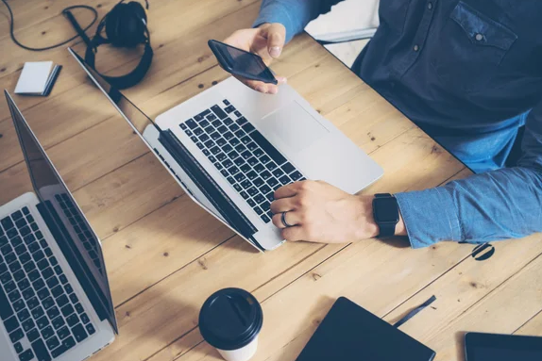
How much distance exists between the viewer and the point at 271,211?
85cm

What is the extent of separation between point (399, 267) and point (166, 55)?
750 mm

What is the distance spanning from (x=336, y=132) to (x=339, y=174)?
0.10 m

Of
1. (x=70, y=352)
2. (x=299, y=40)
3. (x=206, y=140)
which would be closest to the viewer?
(x=70, y=352)

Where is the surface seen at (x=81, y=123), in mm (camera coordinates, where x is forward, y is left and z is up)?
(1017, 439, 134)

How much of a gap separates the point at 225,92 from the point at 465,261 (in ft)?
2.04

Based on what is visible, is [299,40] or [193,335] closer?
[193,335]

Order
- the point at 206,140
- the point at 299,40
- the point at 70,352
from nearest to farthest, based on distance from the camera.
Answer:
the point at 70,352
the point at 206,140
the point at 299,40

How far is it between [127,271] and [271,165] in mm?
353

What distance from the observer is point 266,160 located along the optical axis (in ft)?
3.03

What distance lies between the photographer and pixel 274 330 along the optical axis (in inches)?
30.1

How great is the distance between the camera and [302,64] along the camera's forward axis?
3.54 ft

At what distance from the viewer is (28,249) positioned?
842 millimetres

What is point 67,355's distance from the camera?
0.73 m

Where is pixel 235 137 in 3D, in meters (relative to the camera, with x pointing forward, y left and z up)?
(0.95, 0.08, 0.09)

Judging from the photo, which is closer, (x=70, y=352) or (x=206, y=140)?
(x=70, y=352)

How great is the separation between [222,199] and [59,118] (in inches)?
18.4

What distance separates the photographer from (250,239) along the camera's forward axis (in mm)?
812

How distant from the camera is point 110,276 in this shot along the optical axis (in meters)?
0.83

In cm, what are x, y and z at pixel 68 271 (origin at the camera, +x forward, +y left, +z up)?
(81, 37, -17)

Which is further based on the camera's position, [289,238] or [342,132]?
[342,132]

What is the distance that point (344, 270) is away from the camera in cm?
82

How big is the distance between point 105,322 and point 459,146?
2.99ft
